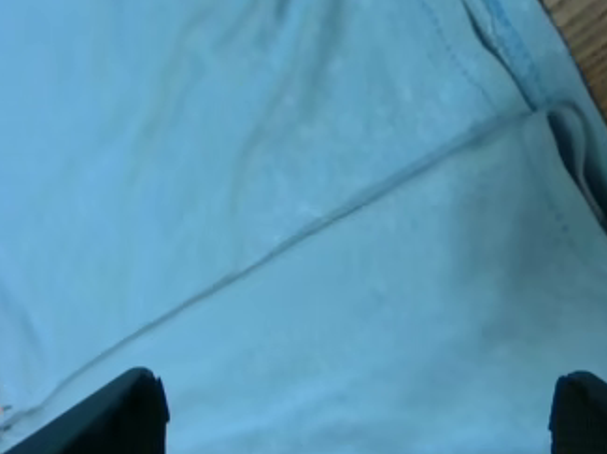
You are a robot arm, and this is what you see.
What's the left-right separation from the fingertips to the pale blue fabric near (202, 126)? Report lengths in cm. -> 5.6 centimeters to the left
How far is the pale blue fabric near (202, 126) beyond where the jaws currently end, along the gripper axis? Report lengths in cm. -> 13.5 centimeters
